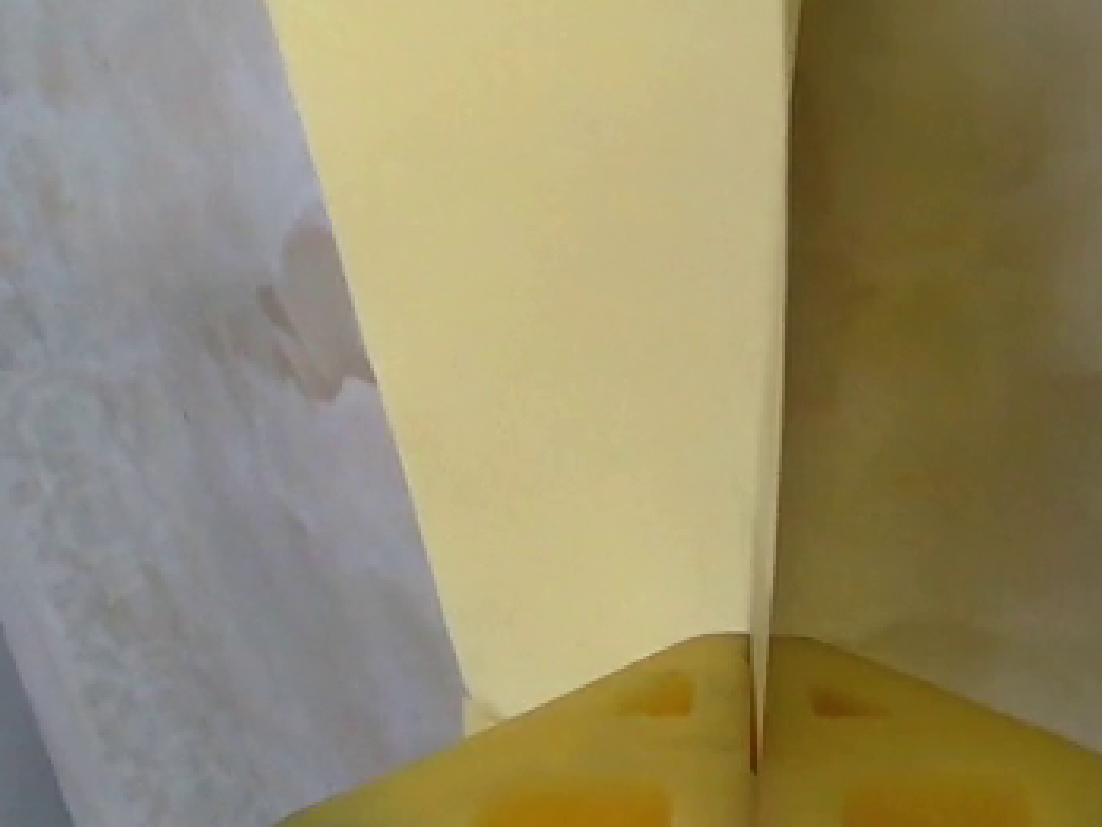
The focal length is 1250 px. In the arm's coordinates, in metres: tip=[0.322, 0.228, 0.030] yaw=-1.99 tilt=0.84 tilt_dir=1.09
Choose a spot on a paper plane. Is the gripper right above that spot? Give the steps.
Paper plane: pixel (565, 251)
Where the gripper would land: (919, 586)
Error right in the image ≈ -0.041 m
Error up in the image ≈ 0.019 m
Image right, in the arm's axes = (cos(yaw), sin(yaw)) = (cos(-1.99), sin(-1.99)) = (-0.407, -0.913)
Image up, in the arm's axes = (-sin(yaw), cos(yaw)) = (0.913, -0.407)
Move = error right · image right + error up · image up = -0.041 · (-0.407, -0.913) + 0.019 · (0.913, -0.407) = (0.034, 0.030) m
Target = tip + move = (0.322, 0.228) + (0.034, 0.030) = (0.356, 0.258) m
Length of the move = √(0.034² + 0.030²) = 0.045 m
Lined up (within 0.02 m)? 0.045 ≥ 0.02, so no
